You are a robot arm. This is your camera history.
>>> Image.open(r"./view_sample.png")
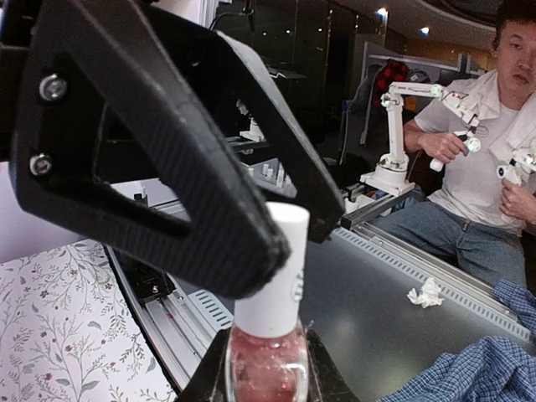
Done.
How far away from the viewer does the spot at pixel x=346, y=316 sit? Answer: In this image, the depth of the spot at pixel x=346, y=316 is roughly 42.3 cm.
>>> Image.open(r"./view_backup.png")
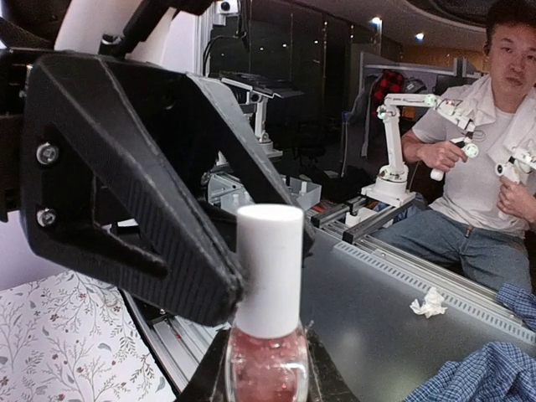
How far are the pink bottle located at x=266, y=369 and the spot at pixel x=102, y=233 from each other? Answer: The 3D distance between the pink bottle located at x=266, y=369 and the spot at pixel x=102, y=233 comes to 6.3 cm.
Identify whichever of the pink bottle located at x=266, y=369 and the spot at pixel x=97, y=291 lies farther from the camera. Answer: Measured from the camera, the farther of the pink bottle located at x=266, y=369 and the spot at pixel x=97, y=291 is the spot at pixel x=97, y=291.
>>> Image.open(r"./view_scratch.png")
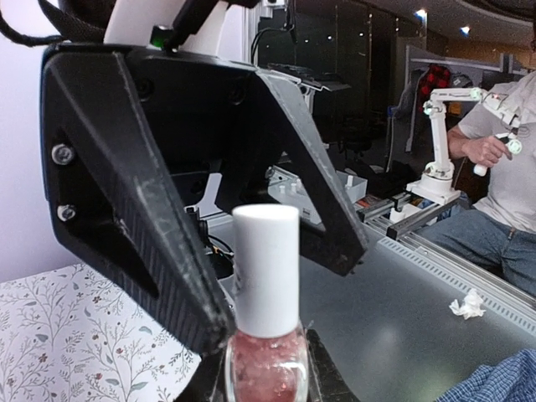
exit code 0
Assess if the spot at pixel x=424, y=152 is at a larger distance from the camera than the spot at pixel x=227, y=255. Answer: yes
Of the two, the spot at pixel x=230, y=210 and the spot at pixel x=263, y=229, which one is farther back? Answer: In terms of distance to the camera, between the spot at pixel x=230, y=210 and the spot at pixel x=263, y=229 the larger belongs to the spot at pixel x=230, y=210.
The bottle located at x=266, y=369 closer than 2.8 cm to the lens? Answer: no
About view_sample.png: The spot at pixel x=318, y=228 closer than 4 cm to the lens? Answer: no
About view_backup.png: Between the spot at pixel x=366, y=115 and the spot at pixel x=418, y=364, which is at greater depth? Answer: Of the spot at pixel x=366, y=115 and the spot at pixel x=418, y=364, the one with the larger depth is the spot at pixel x=366, y=115.
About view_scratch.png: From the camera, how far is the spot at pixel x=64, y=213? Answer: The distance from the camera to the spot at pixel x=64, y=213 comes out to 7.8 cm.
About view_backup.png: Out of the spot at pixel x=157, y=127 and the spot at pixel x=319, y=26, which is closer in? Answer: In the depth comparison of the spot at pixel x=157, y=127 and the spot at pixel x=319, y=26, the closer one is the spot at pixel x=157, y=127.
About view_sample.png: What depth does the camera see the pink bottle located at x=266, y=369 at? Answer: The pink bottle located at x=266, y=369 appears at a camera distance of 6.2 cm.
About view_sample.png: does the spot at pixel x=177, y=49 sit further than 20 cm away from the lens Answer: no
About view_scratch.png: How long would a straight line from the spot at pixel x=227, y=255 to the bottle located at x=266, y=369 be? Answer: A straight line from the spot at pixel x=227, y=255 to the bottle located at x=266, y=369 would be 54.7 cm long.
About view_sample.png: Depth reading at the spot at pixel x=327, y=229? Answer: From where the picture was taken, the spot at pixel x=327, y=229 is about 8.5 cm away.
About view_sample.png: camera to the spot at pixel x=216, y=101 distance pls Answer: The depth of the spot at pixel x=216, y=101 is 10.0 cm.
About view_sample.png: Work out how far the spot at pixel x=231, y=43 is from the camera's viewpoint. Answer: The camera sees the spot at pixel x=231, y=43 at a depth of 9.5 cm.
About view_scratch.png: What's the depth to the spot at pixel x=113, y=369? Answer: The spot at pixel x=113, y=369 appears at a camera distance of 32.6 cm.
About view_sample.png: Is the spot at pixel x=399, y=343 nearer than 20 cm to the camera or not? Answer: no
